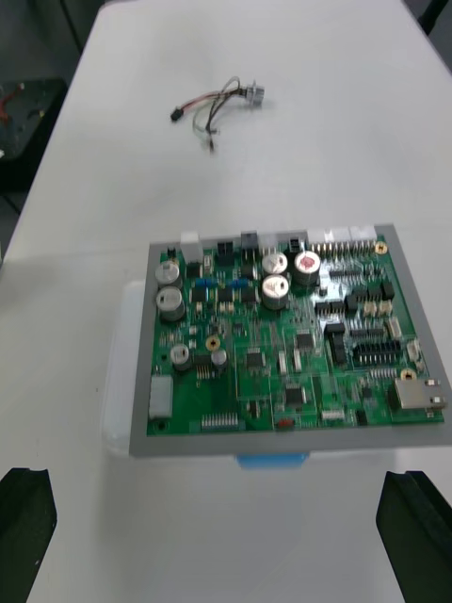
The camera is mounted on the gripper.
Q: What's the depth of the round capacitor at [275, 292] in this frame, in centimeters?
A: 24.3 cm
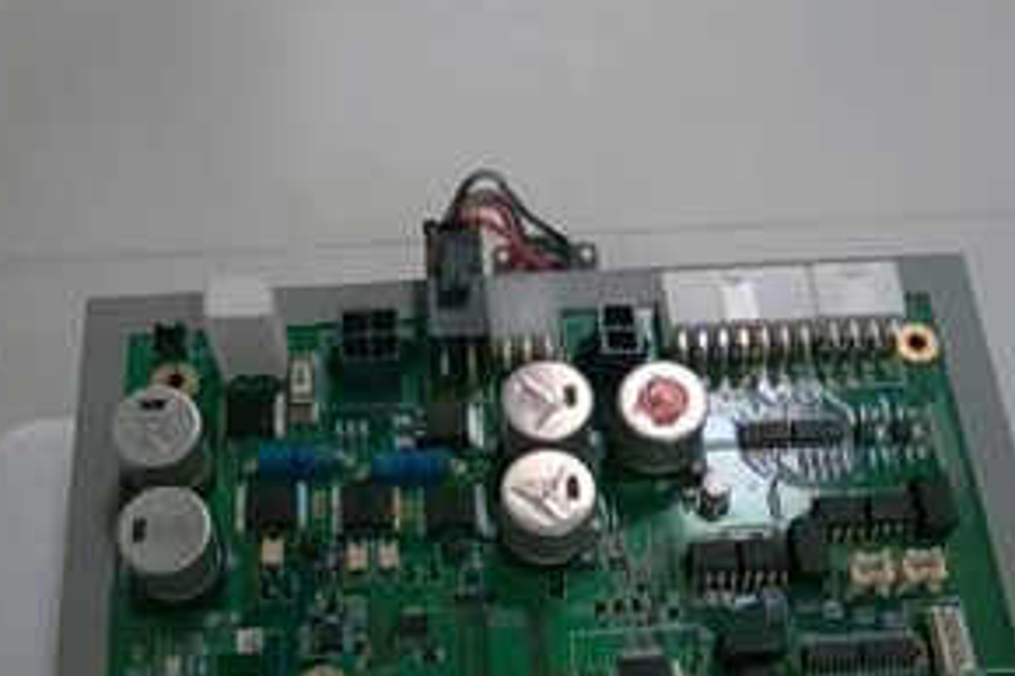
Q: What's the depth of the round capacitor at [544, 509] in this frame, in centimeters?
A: 25.4 cm
